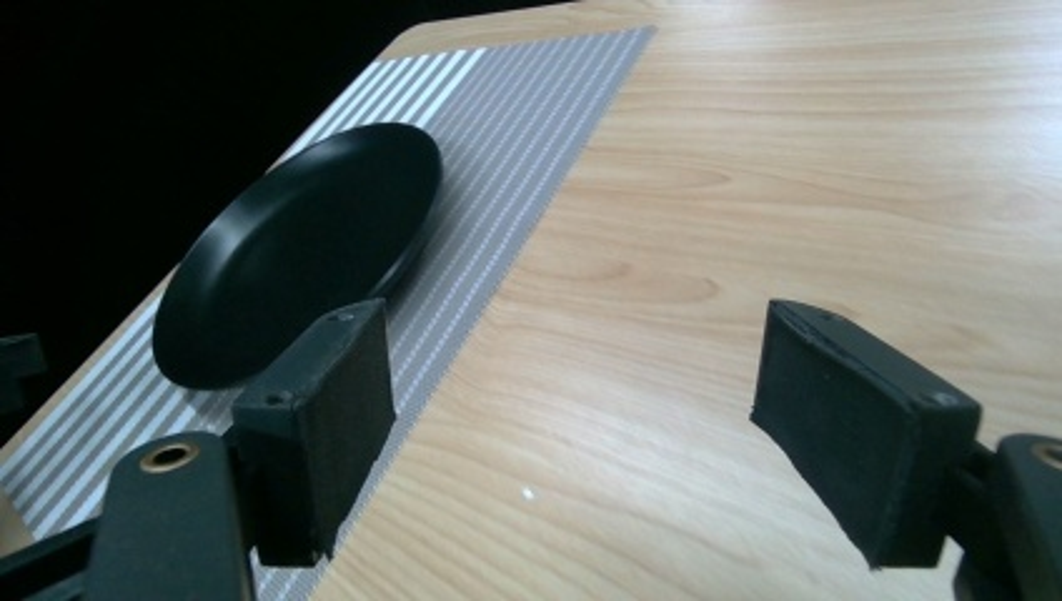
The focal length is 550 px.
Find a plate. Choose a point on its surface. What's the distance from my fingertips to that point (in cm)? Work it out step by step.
Where the fingertips would meet: at (573, 332), depth ≈ 11.2 cm
Plate: at (311, 244), depth ≈ 36.4 cm
Forward = object depth − fingertip depth = 36.4 − 11.2 = 25.2 cm
Right of the fingertips ≈ -15.5 cm
Down from the fingertips ≈ -4.4 cm
Straight-line distance = √(forward² + right² + down²) = √(25.2² + (-15.5)² + (-4.4)²) = 29.9 cm
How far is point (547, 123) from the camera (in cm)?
34.8
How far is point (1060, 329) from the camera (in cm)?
16.7
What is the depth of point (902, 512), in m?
0.067
